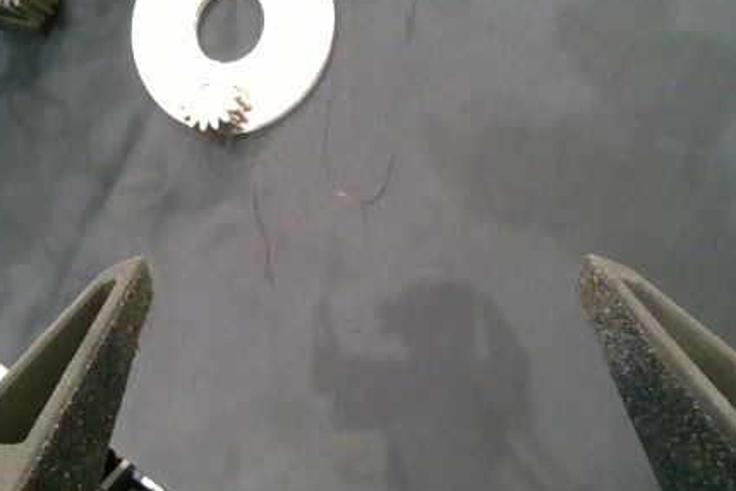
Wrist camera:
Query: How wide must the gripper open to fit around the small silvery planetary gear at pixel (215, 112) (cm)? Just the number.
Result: 4.1
